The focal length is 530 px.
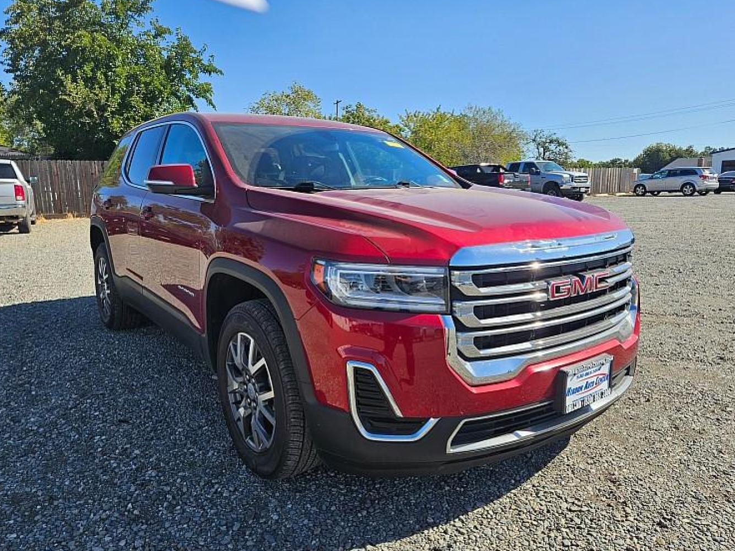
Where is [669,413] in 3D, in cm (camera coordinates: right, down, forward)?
(185, 85, 322)

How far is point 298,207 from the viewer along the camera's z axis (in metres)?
2.44

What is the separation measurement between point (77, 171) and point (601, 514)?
1941cm

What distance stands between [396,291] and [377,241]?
0.21 metres

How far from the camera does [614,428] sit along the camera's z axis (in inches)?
121

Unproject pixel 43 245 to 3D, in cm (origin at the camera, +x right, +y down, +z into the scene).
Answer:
(-688, -64, 1124)

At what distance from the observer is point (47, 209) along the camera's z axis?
1744cm

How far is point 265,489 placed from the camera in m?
2.52

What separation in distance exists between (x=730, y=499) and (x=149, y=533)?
2.58m

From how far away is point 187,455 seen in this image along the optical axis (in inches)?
112

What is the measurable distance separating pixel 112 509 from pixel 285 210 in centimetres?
156

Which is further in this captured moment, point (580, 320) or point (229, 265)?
point (229, 265)

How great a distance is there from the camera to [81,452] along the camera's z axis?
286 centimetres

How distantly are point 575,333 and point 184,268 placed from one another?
229cm

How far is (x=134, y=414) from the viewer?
331cm

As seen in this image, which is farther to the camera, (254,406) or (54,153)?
(54,153)

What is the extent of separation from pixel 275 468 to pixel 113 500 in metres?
0.77

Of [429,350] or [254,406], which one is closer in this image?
[429,350]

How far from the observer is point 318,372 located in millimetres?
2100

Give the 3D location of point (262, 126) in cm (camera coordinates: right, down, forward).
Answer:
(-71, -101, 356)

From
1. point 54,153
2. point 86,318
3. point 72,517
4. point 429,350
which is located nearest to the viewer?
point 429,350

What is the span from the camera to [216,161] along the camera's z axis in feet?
10.00

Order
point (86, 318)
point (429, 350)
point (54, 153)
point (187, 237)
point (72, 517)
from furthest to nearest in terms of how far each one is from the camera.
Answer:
point (54, 153) → point (86, 318) → point (187, 237) → point (72, 517) → point (429, 350)
